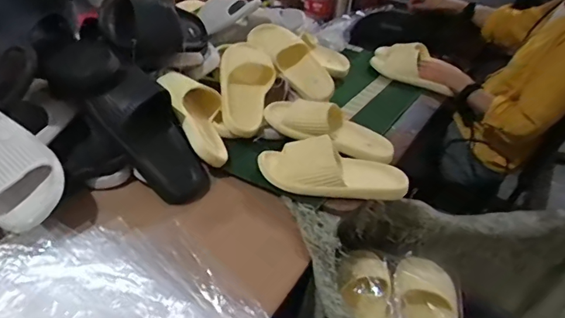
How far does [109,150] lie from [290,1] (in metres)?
1.271

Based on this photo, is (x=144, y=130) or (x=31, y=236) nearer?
(x=31, y=236)

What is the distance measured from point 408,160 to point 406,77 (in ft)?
0.829

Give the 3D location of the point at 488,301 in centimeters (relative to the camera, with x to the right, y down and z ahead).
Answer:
(42.7, 29.5, 95.2)

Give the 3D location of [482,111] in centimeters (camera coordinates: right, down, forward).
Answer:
(55.3, -13.1, 126.8)

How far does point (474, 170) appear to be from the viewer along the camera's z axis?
4.445 ft

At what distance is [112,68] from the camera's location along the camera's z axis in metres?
0.763

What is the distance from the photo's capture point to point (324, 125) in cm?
91.1

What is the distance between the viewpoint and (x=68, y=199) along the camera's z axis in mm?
766

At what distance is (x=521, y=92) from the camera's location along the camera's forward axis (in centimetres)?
117.0

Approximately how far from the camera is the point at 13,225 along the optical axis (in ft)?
2.011

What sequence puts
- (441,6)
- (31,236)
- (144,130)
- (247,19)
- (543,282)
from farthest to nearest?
(441,6)
(247,19)
(543,282)
(144,130)
(31,236)

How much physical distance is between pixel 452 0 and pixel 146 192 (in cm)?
124.4

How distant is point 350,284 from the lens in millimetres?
808

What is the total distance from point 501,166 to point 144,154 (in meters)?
1.008

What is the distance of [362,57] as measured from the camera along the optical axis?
140.8cm

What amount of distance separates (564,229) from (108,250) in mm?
800

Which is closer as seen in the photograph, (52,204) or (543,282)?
(52,204)

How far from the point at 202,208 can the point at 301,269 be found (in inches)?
8.62

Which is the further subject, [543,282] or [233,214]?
[543,282]

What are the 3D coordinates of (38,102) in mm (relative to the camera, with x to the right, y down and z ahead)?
(-417, -97, 782)

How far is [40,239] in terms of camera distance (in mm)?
603

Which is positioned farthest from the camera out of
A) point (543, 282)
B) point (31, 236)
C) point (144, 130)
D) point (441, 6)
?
point (441, 6)
